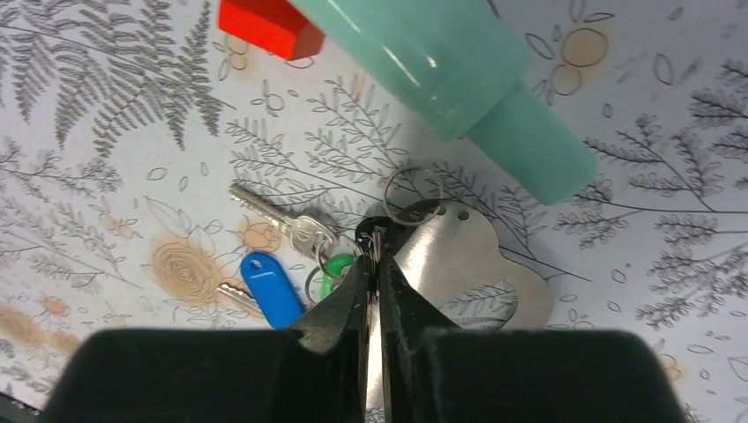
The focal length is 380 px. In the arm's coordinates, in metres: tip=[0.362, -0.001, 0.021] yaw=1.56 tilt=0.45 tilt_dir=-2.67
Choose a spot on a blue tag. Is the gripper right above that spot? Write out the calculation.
Blue tag: at (265, 279)
Where the gripper would land: (382, 245)
Error right in the image: about -0.059 m
Error up in the image: about -0.028 m
Image right, in the arm's axes = (cos(yaw), sin(yaw)) = (cos(1.56), sin(1.56)) = (0.011, 1.000)
Image up, in the arm's axes = (-sin(yaw), cos(yaw)) = (-1.000, 0.011)
Move = error right * image right + error up * image up = -0.059 * (0.011, 1.000) + (-0.028) * (-1.000, 0.011) = (0.027, -0.059) m
Goal = tip + move = (0.362, -0.001) + (0.027, -0.059) = (0.389, -0.060) m
Length of the move = sqrt(0.027^2 + (-0.059)^2) = 0.065 m
Lined up (within 0.02 m)? 0.065 >= 0.02, so no
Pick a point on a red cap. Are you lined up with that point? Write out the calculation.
Red cap: at (265, 22)
Where the gripper would land: (382, 245)
Error right in the image: about -0.030 m
Error up in the image: about 0.085 m
Image right, in the arm's axes = (cos(yaw), sin(yaw)) = (cos(1.56), sin(1.56)) = (0.011, 1.000)
Image up, in the arm's axes = (-sin(yaw), cos(yaw)) = (-1.000, 0.011)
Move = error right * image right + error up * image up = -0.030 * (0.011, 1.000) + 0.085 * (-1.000, 0.011) = (-0.085, -0.029) m
Goal = tip + move = (0.362, -0.001) + (-0.085, -0.029) = (0.277, -0.030) m
Length of the move = sqrt((-0.085)^2 + (-0.029)^2) = 0.090 m
Lined up (within 0.02 m)? 0.090 >= 0.02, so no
